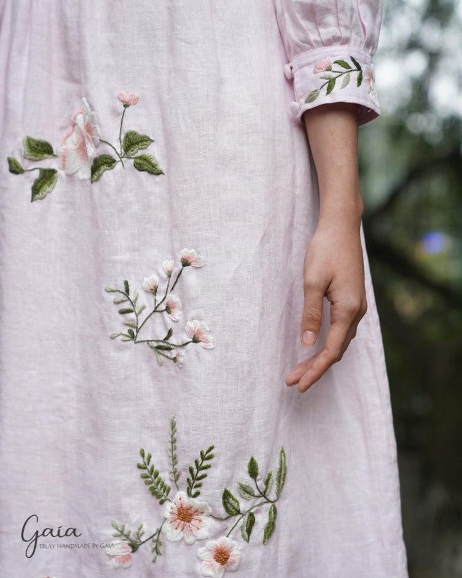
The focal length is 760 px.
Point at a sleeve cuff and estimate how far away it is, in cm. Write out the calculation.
Pixel: (333, 80)
Opposite edges: (284, 72), (375, 87)
Apparent size = sqrt((375 - 284)^2 + (87 - 72)^2) = 92 px
True size: about 9.0 cm
Depth = focal length * true size / apparent size = 760 * 9.0 / 92 = 74.3 cm
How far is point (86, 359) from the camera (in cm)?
75.7
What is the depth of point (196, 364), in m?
0.726
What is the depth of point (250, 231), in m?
0.736
